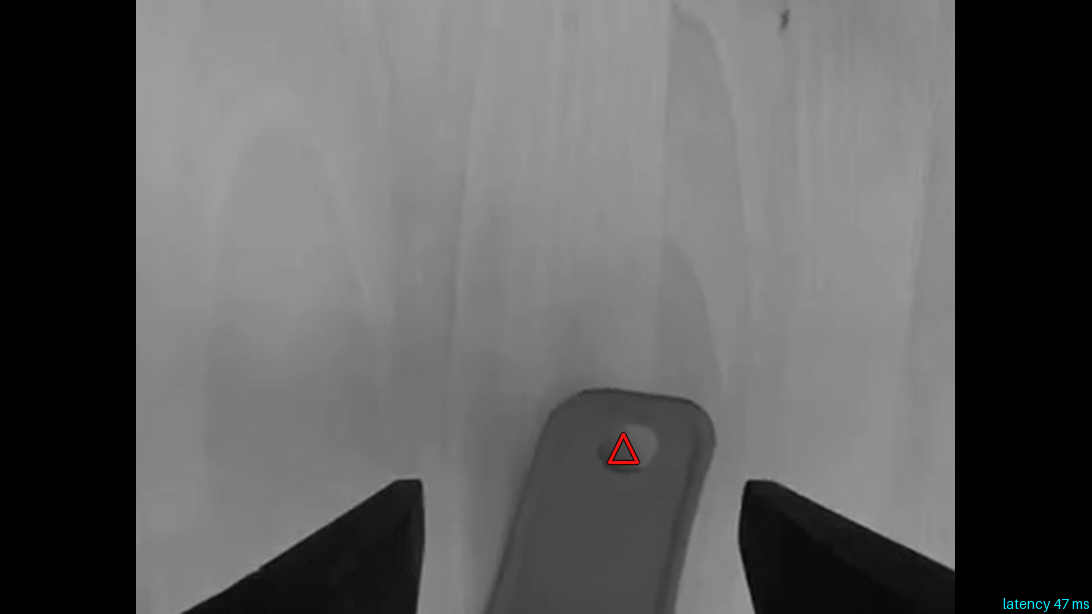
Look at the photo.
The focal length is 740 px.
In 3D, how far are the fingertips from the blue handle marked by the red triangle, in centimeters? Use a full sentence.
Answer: The straight-line distance between the gripper tips and the blue handle marked by the red triangle is 3.0cm.
